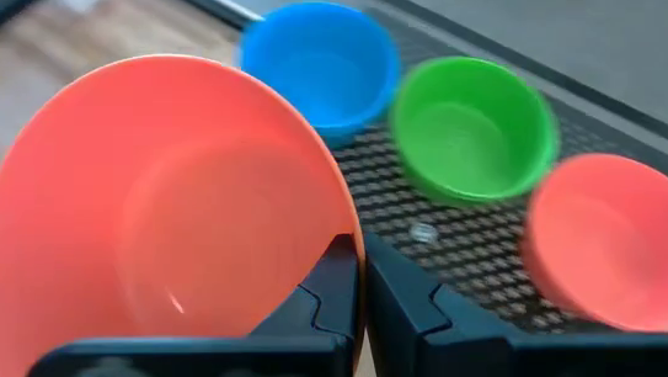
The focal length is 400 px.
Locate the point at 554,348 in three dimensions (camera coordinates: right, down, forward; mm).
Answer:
(19, 14, 35)

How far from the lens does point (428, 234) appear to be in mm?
308

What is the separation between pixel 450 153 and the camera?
0.338 m

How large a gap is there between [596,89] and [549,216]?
1.720 meters

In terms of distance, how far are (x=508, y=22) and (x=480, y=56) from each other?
0.253 meters

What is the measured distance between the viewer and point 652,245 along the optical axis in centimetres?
27.6

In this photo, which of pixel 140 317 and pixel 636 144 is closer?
pixel 140 317

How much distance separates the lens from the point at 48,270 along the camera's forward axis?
13.1 cm

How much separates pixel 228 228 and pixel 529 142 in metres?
0.260

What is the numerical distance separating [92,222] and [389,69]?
9.20 inches

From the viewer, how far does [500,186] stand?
321 mm

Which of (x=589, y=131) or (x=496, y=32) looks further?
(x=496, y=32)

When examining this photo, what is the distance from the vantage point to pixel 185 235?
0.148 metres

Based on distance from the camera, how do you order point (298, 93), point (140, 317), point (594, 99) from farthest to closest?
point (594, 99) > point (298, 93) > point (140, 317)

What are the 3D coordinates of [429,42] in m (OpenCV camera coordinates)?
(0.093, -0.141, 0.389)

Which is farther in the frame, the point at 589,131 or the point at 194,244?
the point at 589,131

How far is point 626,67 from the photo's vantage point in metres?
1.706

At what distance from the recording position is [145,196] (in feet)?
0.489

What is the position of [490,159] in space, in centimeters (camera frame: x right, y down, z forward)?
(13.0, -2.4, 33.6)

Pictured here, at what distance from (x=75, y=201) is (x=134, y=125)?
0.112ft

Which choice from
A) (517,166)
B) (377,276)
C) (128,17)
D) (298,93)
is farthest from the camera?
(128,17)

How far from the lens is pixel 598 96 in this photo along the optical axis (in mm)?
1635

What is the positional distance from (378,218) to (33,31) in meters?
0.591
